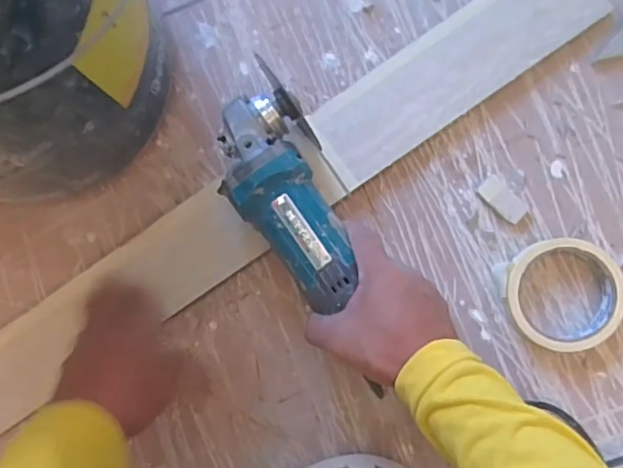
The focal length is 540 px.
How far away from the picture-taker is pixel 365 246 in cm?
42.8

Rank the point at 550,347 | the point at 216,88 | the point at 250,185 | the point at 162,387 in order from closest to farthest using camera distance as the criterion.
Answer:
the point at 162,387, the point at 250,185, the point at 550,347, the point at 216,88

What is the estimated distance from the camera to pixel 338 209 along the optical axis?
51.0cm

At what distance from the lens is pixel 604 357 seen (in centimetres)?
48.0

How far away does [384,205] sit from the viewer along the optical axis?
0.507 metres

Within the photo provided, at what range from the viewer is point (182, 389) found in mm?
504

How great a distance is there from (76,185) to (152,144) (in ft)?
0.291

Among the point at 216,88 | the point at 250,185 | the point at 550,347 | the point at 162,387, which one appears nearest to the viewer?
the point at 162,387

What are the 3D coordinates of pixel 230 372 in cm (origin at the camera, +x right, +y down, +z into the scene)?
(-7.6, 12.9, 50.5)

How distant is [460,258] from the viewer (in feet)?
1.637

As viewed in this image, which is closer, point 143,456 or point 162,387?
point 162,387

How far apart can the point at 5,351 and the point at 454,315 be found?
16.66 inches

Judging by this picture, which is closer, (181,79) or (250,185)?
(250,185)

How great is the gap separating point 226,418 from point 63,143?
27.8 cm

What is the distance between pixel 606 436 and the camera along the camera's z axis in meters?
0.475

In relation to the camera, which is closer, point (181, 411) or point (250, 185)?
point (250, 185)

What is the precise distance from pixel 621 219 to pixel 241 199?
340mm

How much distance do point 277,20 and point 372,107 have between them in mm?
131

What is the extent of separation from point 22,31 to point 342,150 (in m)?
0.278

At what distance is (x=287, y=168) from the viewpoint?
431 millimetres

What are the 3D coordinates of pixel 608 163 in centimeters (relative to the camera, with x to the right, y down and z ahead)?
(26.9, -6.4, 49.6)

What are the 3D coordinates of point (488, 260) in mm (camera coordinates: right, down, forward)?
(161, 24, 495)

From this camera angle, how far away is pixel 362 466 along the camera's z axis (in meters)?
0.453
